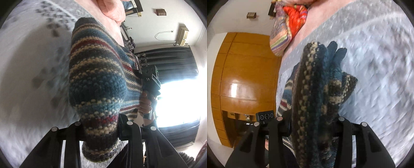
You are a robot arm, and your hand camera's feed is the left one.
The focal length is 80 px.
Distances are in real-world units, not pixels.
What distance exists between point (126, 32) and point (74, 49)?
1932mm

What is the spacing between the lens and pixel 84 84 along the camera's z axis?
0.221 ft

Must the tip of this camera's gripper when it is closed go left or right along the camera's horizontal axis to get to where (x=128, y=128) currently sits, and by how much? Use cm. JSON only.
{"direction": "right", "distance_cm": 2.6}

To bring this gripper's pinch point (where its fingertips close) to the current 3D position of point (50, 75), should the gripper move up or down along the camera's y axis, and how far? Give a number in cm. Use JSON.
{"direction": "up", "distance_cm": 5.9}

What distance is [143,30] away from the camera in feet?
4.92

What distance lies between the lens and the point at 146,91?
0.24 m

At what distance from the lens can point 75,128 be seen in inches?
2.72

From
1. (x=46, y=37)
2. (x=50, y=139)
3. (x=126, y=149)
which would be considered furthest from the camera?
(x=126, y=149)

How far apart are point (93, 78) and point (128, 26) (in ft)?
7.04

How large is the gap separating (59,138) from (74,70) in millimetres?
72

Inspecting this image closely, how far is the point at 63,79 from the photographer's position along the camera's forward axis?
0.15 meters

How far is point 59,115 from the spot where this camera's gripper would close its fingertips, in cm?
9.2

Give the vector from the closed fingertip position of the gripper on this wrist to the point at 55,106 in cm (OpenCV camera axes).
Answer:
(-9.4, 0.2, 0.2)

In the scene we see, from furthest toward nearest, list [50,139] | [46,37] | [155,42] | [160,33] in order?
[155,42] > [160,33] > [46,37] > [50,139]

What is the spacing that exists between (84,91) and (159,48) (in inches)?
116.16

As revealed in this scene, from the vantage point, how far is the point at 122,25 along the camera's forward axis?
114.0 cm

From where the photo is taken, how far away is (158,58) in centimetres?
192.2

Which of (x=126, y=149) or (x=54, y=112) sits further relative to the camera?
(x=126, y=149)

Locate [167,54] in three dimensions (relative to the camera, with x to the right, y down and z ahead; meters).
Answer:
(2.035, -1.063, 1.745)

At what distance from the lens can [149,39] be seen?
1.81 m

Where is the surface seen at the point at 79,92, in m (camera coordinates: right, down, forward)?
(-0.022, 0.004, 0.069)

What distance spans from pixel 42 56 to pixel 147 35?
2.53m

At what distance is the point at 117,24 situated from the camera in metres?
0.76

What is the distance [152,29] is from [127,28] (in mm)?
752

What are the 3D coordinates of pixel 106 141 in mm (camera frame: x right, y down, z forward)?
(3, 53, 67)

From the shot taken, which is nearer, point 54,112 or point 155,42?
point 54,112
